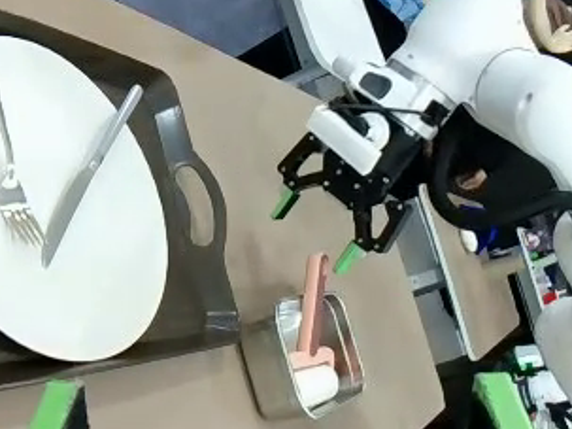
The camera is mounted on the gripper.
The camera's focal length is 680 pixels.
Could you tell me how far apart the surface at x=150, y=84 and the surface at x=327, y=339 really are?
approximately 363 mm
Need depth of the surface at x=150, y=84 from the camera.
approximately 671 mm
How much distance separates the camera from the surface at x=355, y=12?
approximately 1806 mm
